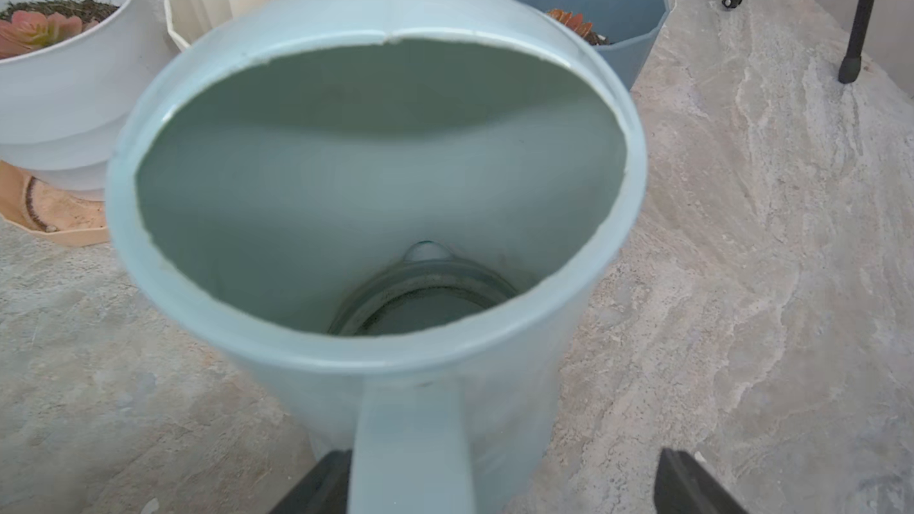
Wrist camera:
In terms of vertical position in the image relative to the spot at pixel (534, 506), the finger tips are further up.
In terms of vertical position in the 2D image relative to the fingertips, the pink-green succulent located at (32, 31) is further up.
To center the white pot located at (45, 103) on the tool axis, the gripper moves 25 centimeters to the left and 4 centimeters up.
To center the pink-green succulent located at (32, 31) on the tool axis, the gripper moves 27 centimeters to the left and 7 centimeters up.
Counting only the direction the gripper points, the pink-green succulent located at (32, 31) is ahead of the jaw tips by 20 centimeters.
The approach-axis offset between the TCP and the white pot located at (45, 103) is 17 centimeters.
